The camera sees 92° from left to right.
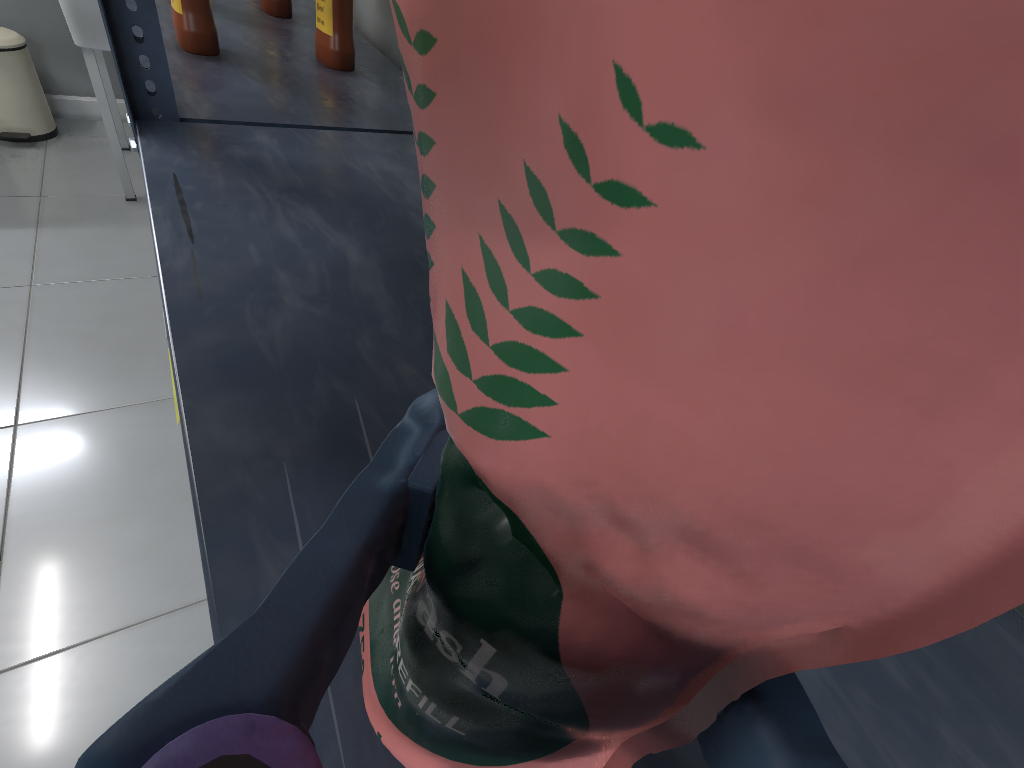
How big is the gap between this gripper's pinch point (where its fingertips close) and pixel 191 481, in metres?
0.196

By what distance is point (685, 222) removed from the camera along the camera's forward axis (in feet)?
0.152

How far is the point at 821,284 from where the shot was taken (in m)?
0.041

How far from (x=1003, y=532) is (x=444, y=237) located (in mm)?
76

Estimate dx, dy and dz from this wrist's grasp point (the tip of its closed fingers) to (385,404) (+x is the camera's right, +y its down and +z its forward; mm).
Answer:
(-85, -9, 168)

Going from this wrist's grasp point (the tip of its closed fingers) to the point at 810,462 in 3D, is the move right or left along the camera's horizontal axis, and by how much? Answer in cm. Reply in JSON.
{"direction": "right", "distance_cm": 2.1}

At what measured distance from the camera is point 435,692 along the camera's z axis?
94 millimetres

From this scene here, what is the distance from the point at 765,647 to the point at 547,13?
82mm

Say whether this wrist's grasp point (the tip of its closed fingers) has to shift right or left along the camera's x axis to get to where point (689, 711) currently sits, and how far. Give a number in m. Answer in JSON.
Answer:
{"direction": "right", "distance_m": 0.022}

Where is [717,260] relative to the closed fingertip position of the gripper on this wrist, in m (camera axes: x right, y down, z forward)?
(0.011, -0.033, -0.088)

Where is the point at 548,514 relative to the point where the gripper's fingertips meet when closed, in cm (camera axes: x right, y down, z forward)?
(-0.2, -0.2, -5.8)

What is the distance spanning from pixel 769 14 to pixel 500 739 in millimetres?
114

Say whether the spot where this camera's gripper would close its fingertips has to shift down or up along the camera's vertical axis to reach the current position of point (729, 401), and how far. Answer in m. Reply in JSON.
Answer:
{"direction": "up", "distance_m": 0.020}

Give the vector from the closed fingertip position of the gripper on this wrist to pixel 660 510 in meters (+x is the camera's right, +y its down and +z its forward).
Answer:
(0.010, -0.006, -0.074)

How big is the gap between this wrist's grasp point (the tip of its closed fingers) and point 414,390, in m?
0.196

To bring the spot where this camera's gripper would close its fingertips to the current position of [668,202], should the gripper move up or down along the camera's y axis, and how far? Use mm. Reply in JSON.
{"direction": "up", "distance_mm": 39}

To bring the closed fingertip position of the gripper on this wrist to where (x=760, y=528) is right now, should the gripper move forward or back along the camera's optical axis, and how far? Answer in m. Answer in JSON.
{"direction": "back", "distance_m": 0.080}

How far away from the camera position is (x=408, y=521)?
0.321ft

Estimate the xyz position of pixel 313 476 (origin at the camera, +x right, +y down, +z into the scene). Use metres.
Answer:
(-0.102, 0.048, 0.256)

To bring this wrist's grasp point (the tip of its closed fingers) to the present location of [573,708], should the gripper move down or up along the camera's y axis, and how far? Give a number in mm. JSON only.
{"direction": "down", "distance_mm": 32}
